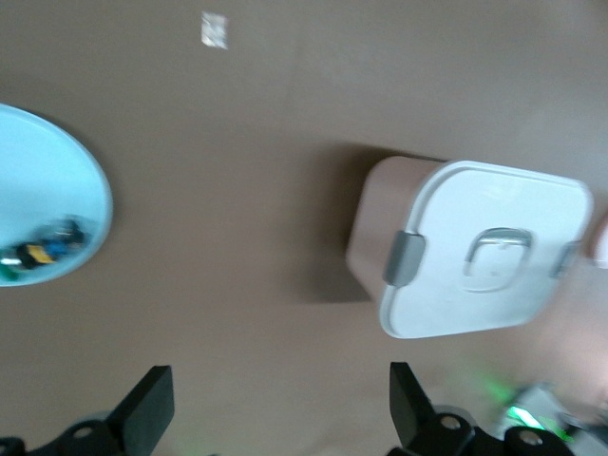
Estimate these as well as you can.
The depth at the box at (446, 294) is 45.4 centimetres.
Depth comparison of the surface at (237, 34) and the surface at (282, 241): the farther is the surface at (282, 241).
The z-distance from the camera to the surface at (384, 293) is 42.9 centimetres.
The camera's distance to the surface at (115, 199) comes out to 40.9 centimetres.
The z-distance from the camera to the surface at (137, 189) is 41.5 centimetres.
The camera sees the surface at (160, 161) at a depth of 41.2 centimetres.
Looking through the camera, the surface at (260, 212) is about 48.7 centimetres away.
